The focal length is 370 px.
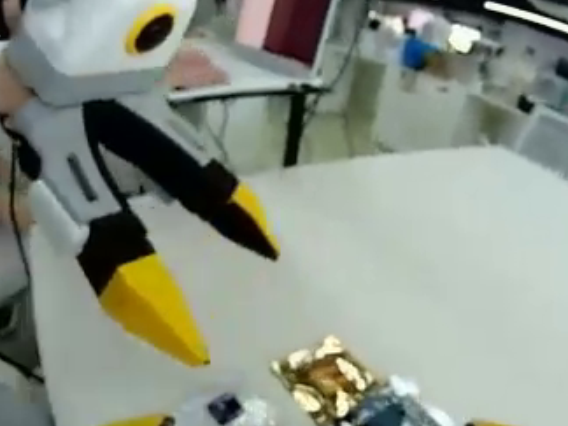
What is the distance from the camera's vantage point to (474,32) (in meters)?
3.738

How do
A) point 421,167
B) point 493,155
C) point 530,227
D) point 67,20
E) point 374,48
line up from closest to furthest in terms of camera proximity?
point 67,20 → point 530,227 → point 421,167 → point 493,155 → point 374,48

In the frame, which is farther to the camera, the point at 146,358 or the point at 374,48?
the point at 374,48

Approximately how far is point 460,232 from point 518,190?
1.082 ft

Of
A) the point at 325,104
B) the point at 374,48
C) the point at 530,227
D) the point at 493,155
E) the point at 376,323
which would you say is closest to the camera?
the point at 376,323

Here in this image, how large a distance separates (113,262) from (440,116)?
2777 millimetres

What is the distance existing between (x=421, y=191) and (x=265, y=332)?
1.330 ft

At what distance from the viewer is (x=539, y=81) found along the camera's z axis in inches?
133.69

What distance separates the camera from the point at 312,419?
0.226m

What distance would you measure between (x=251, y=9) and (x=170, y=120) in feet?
2.202

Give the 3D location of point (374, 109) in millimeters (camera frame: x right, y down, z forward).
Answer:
(828, -984, 3324)

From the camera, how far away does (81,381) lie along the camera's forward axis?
0.748ft

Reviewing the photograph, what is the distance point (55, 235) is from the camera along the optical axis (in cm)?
13.1

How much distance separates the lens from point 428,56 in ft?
8.881

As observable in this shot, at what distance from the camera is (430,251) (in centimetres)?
42.9

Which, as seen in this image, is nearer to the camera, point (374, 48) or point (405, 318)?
point (405, 318)

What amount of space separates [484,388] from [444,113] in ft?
8.535

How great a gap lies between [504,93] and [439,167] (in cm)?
236.6

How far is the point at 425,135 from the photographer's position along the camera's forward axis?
2.672 m

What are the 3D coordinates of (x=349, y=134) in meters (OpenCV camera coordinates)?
(0.594, -0.733, 3.330)

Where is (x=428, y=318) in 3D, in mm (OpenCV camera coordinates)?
(138, 99, 325)

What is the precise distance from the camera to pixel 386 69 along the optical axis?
2929 mm

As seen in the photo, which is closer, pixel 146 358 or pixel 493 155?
pixel 146 358
